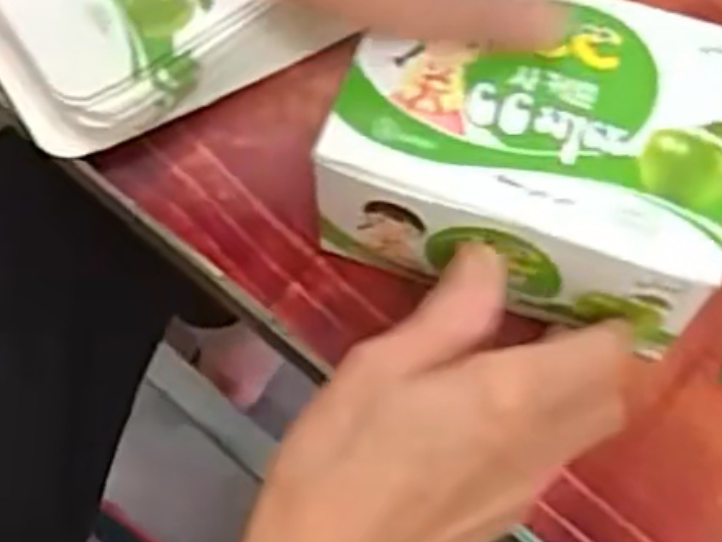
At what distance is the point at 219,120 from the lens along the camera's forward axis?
45.3 centimetres

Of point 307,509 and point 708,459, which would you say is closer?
point 307,509

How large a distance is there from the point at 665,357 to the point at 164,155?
223mm

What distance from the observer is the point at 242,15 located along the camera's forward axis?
44.4cm

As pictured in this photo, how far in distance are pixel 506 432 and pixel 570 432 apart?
1.24 inches

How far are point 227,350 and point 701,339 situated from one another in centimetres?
52.8

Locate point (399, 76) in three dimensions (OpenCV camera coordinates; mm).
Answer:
(13, -68, 368)

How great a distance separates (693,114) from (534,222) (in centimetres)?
6.7

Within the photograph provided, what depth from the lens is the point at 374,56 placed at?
370mm

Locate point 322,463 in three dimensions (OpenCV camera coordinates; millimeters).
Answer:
(-11, 57, 307)

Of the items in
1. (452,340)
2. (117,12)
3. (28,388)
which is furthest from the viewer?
(28,388)

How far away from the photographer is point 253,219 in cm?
43.3

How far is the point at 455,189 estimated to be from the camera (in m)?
0.36

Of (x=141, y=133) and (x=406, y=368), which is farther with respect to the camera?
(x=141, y=133)

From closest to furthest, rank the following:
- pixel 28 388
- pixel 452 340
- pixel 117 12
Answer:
1. pixel 452 340
2. pixel 117 12
3. pixel 28 388

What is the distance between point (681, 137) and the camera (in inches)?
14.12

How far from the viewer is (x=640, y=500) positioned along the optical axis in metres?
0.39

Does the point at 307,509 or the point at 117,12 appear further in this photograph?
the point at 117,12

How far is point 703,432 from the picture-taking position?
397 mm

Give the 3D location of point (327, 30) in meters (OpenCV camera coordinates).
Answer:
(-0.015, -0.106, 0.467)

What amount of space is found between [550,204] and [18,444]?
1.366 ft

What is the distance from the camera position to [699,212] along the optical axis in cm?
35.5

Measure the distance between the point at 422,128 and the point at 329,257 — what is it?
87 millimetres
